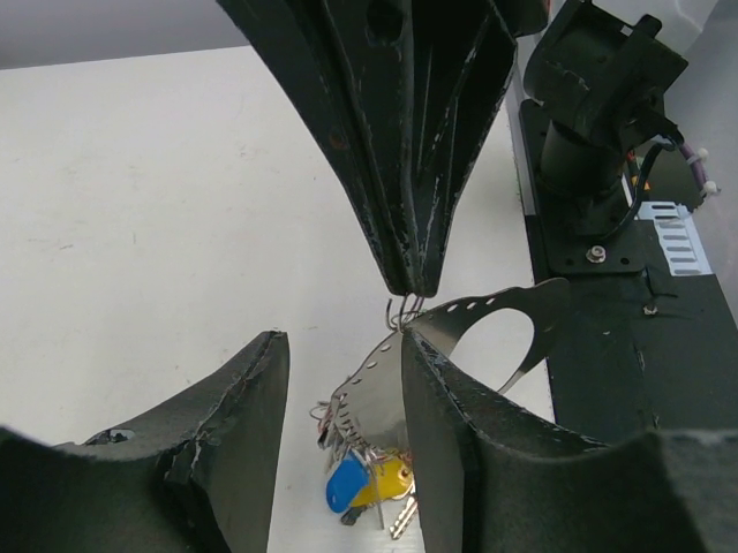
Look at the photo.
the surface at (186, 143)/the surface at (220, 30) farther from lens: the surface at (220, 30)
more distant: the surface at (81, 279) or the surface at (19, 88): the surface at (19, 88)
the surface at (457, 219) depth (from camera): 421 mm
deeper object, the surface at (449, 72) vs the surface at (35, 171): the surface at (35, 171)
